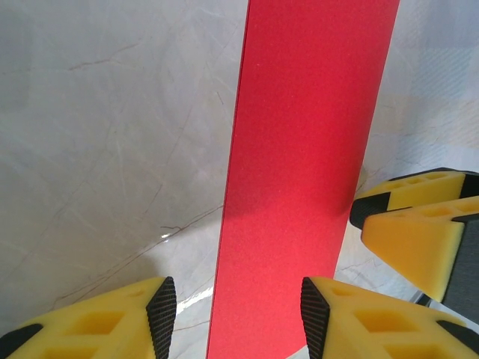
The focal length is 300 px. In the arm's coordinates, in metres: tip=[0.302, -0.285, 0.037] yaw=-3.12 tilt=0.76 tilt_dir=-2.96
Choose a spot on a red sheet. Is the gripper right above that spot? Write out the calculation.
Red sheet: pixel (315, 52)
Spot straight below the gripper: (201, 265)
Offset right in the picture ≈ 0.057 m
Offset up in the picture ≈ 0.073 m
Picture right, in the arm's axes = (cos(yaw), sin(yaw)) = (cos(-3.12), sin(-3.12)) = (-1.000, -0.022)
Picture up, in the arm's axes = (-sin(yaw), cos(yaw)) = (0.022, -1.000)
Move = offset right × picture right + offset up × picture up = 0.057 × (-1.000, -0.022) + 0.073 × (0.022, -1.000) = (-0.055, -0.074) m
New position = tip + move = (0.302, -0.285) + (-0.055, -0.074) = (0.247, -0.359) m
Distance to move = √((-0.055)² + (-0.074)²) = 0.092 m
Lined up (within 0.02 m)? 0.092 ≥ 0.02, so no
